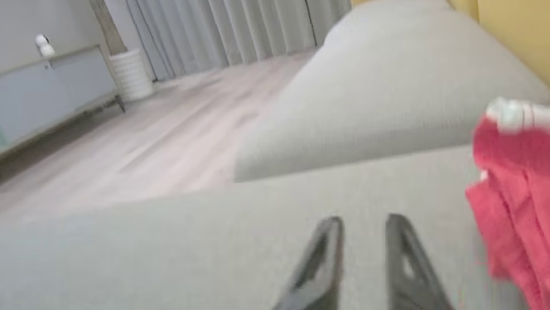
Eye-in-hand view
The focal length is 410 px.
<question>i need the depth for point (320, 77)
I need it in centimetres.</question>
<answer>The depth is 93 centimetres.</answer>
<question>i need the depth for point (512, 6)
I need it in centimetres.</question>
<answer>The depth is 90 centimetres.</answer>
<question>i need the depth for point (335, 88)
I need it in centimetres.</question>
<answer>The depth is 81 centimetres.</answer>
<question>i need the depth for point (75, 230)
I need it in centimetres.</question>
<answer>The depth is 50 centimetres.</answer>
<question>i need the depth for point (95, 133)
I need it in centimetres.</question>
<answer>The depth is 293 centimetres.</answer>
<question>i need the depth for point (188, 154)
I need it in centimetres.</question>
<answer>The depth is 196 centimetres.</answer>
